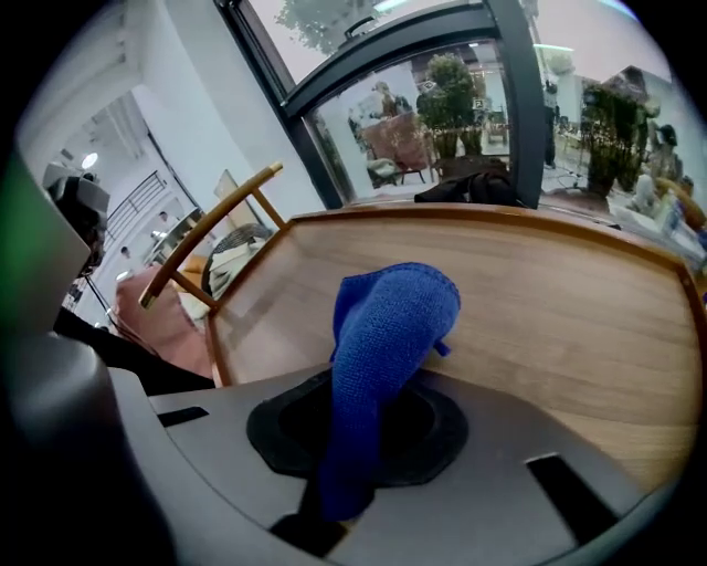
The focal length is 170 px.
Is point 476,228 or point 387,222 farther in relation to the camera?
point 387,222

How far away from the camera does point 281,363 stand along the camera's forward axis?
5.52 inches

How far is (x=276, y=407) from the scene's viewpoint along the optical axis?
0.06 meters

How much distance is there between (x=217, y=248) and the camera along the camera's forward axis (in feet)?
2.75

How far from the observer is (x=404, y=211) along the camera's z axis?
19.4 centimetres

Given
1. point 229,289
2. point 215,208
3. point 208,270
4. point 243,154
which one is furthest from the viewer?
point 208,270

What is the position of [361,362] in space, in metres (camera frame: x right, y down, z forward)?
(0.000, 0.035, 0.068)

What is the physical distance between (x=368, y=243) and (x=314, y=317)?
10.5 centimetres

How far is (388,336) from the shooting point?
68mm

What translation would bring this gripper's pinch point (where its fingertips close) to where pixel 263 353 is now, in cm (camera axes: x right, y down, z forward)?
(-9.9, 2.4, 5.0)

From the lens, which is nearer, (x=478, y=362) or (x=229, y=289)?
(x=478, y=362)

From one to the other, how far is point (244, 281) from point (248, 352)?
0.18 metres

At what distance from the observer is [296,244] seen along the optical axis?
0.937 ft

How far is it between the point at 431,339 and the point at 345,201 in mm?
1061

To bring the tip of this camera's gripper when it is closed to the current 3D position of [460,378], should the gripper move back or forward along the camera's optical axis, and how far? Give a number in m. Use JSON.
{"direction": "back", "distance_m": 0.025}

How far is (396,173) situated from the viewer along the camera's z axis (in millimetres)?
1286

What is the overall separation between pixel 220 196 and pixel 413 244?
158.5 centimetres

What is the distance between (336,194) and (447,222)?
0.92 meters

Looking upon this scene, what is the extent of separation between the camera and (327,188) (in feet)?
2.83

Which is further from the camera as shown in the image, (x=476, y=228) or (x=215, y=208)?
(x=215, y=208)

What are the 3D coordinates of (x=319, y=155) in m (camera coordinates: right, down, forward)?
(-0.227, -0.681, 0.759)

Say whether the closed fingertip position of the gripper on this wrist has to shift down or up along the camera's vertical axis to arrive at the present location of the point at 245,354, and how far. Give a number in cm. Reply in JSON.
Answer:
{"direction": "down", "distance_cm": 3.3}

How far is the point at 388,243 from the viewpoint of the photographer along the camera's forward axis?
0.598ft

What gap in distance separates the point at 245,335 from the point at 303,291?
0.10 metres

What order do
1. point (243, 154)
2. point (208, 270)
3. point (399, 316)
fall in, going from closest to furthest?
point (399, 316)
point (243, 154)
point (208, 270)

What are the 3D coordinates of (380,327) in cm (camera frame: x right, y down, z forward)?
(0.8, 1.9, 6.9)

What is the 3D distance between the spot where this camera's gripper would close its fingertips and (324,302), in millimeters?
76
